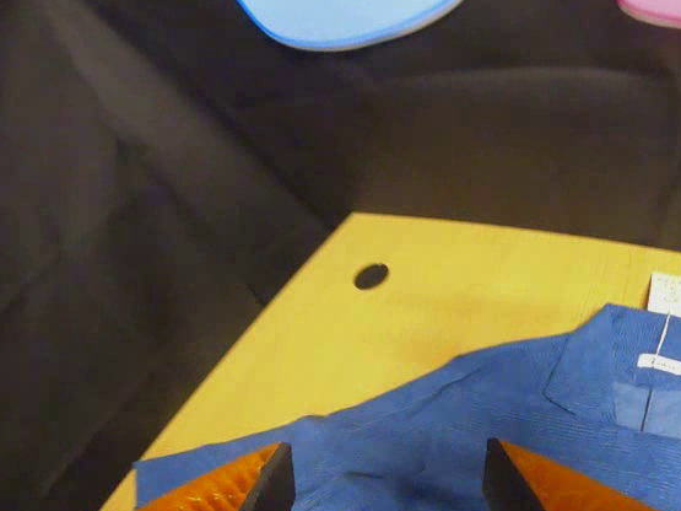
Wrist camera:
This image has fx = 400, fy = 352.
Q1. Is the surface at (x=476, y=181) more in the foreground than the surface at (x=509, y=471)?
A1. No.

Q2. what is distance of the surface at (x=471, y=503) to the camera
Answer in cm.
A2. The surface at (x=471, y=503) sits about 25.0 cm away.

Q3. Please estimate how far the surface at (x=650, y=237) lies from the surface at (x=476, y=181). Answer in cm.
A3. About 23.7 cm, straight-line.

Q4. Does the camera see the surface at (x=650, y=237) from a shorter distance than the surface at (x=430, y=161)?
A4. Yes.

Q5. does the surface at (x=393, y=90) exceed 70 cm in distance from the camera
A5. No.

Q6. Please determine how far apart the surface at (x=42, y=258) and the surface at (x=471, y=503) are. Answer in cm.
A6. Looks like 93.5 cm.

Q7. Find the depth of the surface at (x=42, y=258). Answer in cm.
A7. Maybe 70.0 cm.

